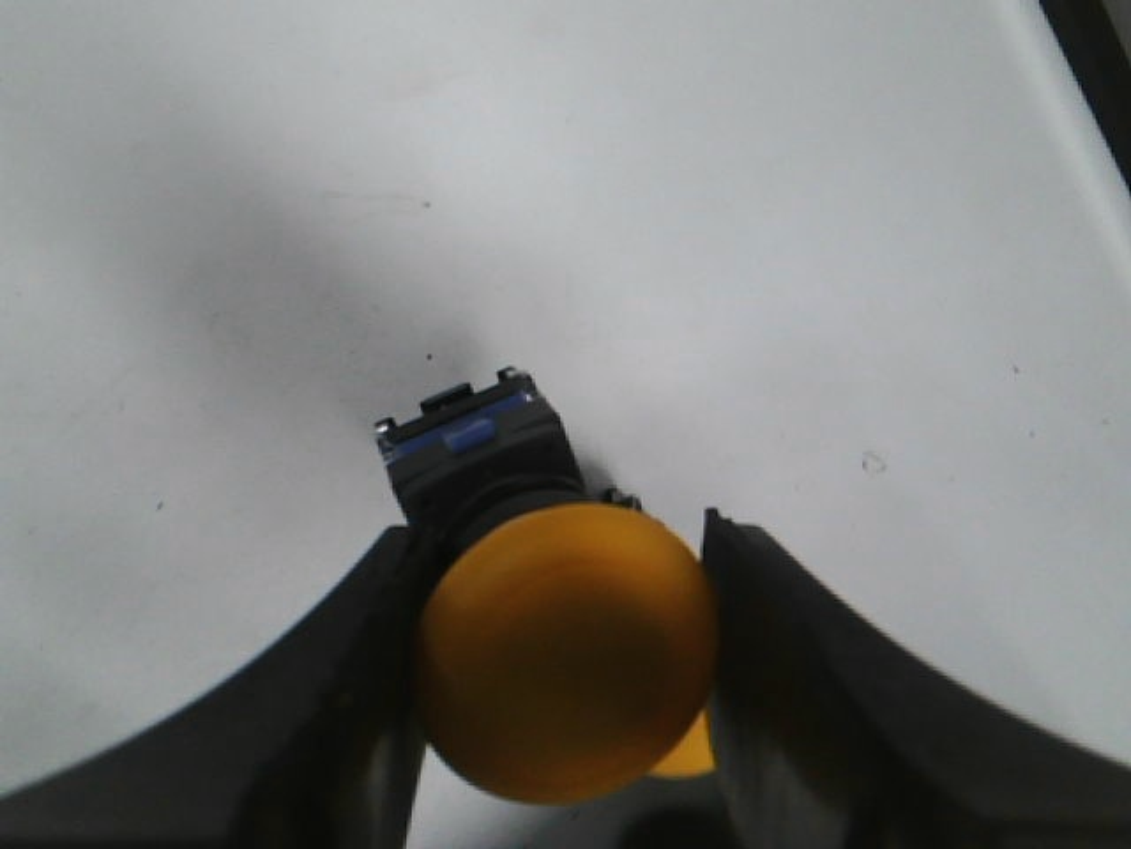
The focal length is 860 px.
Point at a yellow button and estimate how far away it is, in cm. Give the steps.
Pixel: (568, 641)
Endpoints: (417, 653), (714, 653)
Span in pixels = 714 − 417 = 297 px
Real span ≈ 3.7 cm
Distance from the camera = focal length × real span / span in pixels = 860 × 3.7 / 297 = 10.7 cm
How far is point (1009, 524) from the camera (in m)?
0.281
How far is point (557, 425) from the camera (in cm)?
14.1
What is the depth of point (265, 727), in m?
0.071
